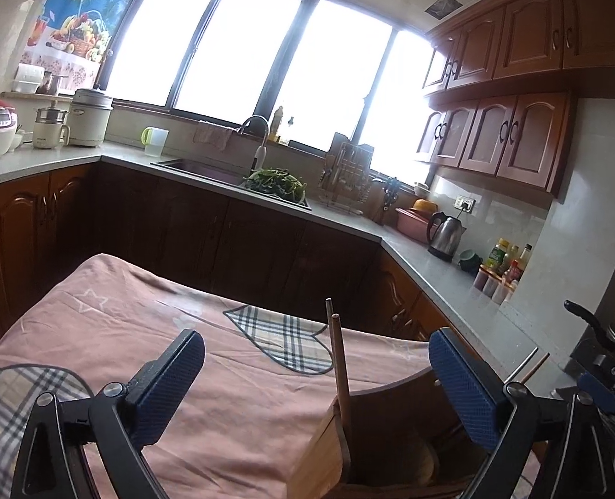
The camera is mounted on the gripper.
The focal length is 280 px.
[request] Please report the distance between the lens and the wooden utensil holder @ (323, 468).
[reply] 15.4 centimetres
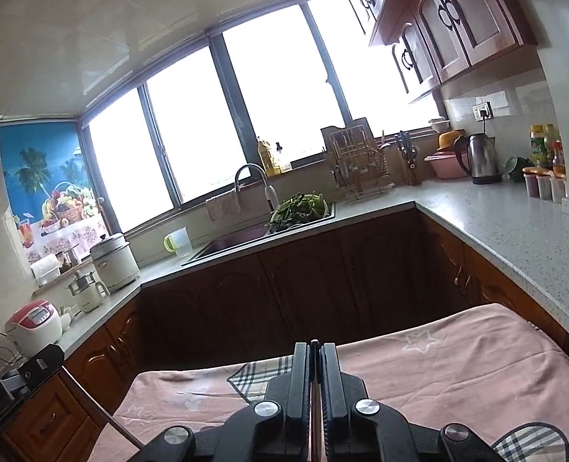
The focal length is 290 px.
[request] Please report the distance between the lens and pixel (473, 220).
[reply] 68.8 centimetres
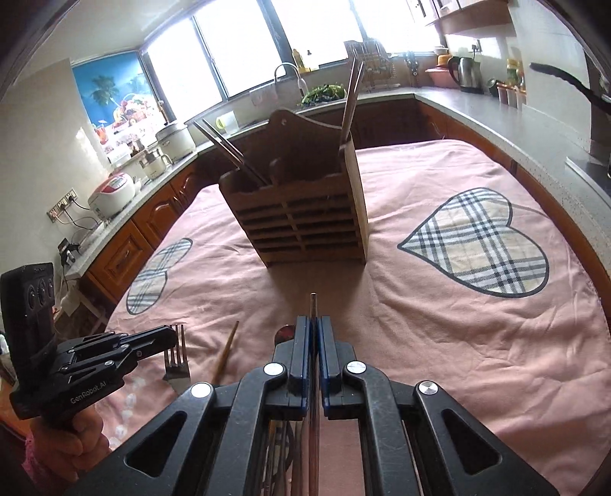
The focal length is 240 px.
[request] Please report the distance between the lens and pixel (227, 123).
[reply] 151.2 centimetres
